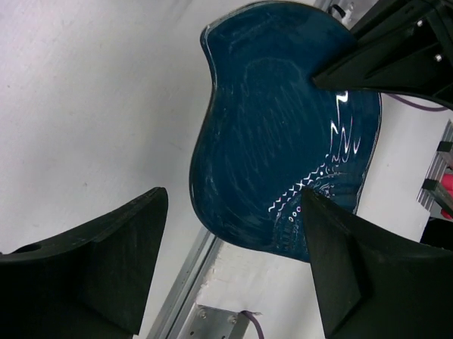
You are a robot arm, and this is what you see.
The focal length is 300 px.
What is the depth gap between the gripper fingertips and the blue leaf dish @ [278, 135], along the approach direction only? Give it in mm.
About 67mm along the axis.

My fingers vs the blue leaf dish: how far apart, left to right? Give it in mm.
About 30mm to the right.

